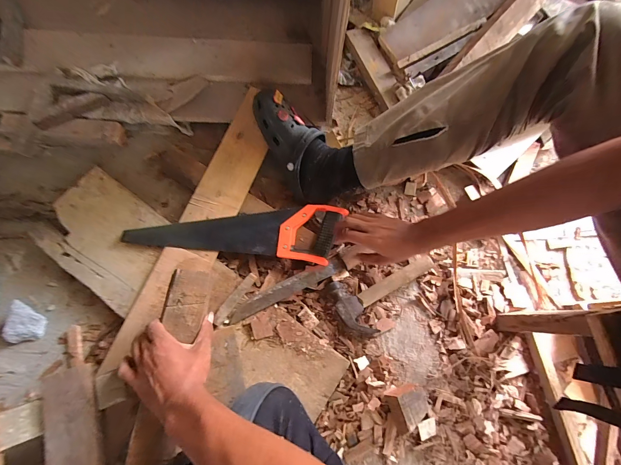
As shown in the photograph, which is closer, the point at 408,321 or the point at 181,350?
the point at 181,350

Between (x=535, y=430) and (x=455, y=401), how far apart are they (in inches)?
5.81

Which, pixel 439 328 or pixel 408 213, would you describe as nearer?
pixel 439 328

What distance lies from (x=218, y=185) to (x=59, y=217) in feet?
1.056

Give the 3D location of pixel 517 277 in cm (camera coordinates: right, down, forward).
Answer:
(43.9, 9.6, 61.8)

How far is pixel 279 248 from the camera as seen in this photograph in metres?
0.570

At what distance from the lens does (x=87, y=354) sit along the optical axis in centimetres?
54.7

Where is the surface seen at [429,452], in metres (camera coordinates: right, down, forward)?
(0.213, 0.394, 0.521)

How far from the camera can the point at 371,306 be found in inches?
22.99

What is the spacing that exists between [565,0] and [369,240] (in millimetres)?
897

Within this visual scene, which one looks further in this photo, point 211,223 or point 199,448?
point 211,223

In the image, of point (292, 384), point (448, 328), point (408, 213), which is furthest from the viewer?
point (408, 213)

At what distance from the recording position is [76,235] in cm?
58.0

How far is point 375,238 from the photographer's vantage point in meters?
0.493

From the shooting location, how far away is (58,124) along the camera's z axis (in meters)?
0.610

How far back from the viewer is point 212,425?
0.963ft

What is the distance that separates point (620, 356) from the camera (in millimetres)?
370

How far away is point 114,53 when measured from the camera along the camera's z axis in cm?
64.9

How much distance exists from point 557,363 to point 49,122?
1135 mm

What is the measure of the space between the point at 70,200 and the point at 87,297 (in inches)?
8.04

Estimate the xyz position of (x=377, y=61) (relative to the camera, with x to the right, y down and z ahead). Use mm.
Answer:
(166, -421, 717)

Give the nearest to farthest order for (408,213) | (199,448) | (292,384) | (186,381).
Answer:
(199,448), (186,381), (292,384), (408,213)

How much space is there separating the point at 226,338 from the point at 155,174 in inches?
16.45
